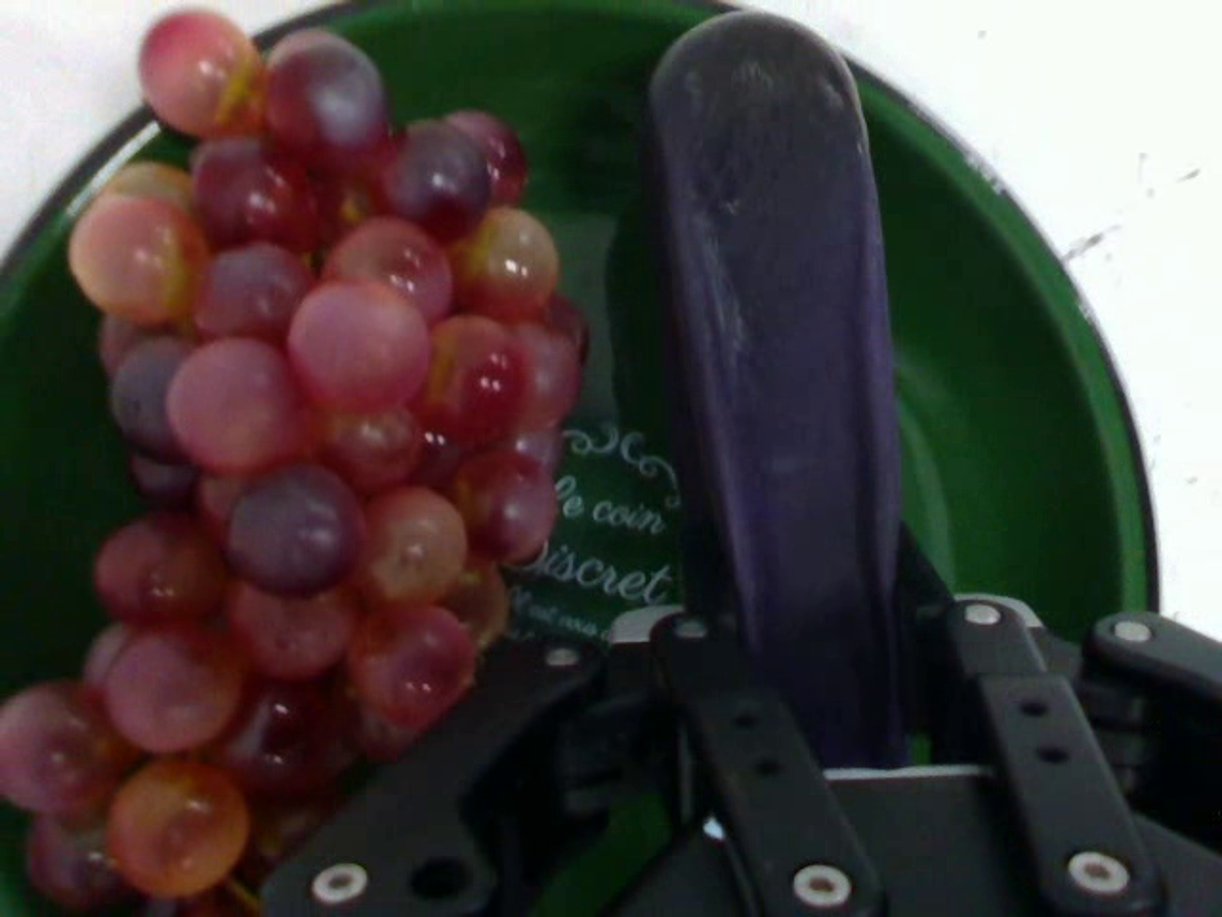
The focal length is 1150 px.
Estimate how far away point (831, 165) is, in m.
0.176
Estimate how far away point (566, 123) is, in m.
0.238
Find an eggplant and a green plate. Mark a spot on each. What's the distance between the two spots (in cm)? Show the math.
Eggplant: pixel (785, 383), depth ≈ 17.4 cm
Green plate: pixel (1012, 440), depth ≈ 23.1 cm
Gap in the image plane ≈ 5.4 cm
Depth gap = 23.1 - 17.4 = 5.7 cm
Straight-line distance = sqrt(gap in the image plane^2 + depth gap^2) = sqrt(5.4^2 + 5.7^2) = 7.9 cm
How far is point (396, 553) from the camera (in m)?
0.186
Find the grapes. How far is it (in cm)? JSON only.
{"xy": [306, 461], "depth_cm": 17.8}
